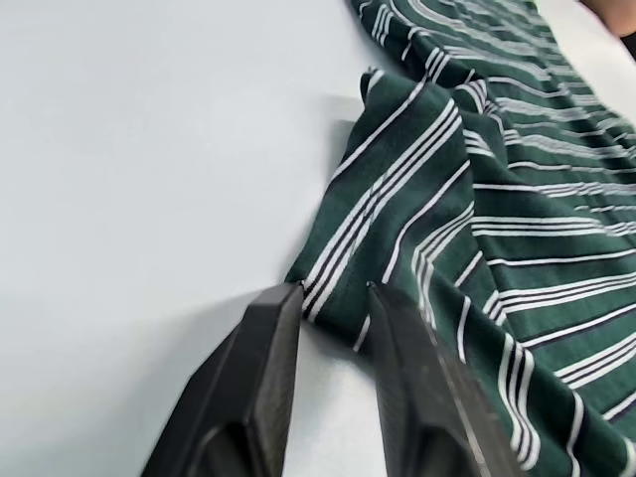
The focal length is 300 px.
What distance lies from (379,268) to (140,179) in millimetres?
88

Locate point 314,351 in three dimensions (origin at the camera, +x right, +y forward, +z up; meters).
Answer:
(-0.004, 0.108, -0.034)

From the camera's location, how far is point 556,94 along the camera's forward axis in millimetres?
243

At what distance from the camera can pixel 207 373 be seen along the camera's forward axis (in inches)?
2.39

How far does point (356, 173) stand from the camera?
12.4 centimetres

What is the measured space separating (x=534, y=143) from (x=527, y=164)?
0.088 feet

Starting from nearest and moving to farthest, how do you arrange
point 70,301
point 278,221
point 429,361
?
point 429,361 < point 70,301 < point 278,221

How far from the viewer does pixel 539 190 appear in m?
0.176

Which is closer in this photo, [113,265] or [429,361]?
[429,361]

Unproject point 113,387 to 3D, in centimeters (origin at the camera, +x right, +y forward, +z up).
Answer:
(-5.7, 8.1, -3.5)

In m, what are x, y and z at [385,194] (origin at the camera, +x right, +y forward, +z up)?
(0.025, 0.123, 0.025)

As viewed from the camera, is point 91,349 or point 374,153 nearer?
point 91,349

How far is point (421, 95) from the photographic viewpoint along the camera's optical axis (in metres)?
0.131

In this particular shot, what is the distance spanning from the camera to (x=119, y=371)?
83 mm

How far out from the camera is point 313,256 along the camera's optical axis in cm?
10.5

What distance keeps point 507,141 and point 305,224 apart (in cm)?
14.2

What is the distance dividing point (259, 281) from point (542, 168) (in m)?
0.189

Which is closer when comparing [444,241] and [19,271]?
[19,271]

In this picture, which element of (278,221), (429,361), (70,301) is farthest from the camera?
(278,221)

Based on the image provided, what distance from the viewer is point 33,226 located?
0.086m

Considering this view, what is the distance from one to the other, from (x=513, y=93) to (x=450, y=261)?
0.164 m

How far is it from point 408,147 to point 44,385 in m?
0.145

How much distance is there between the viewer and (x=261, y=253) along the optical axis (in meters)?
0.114
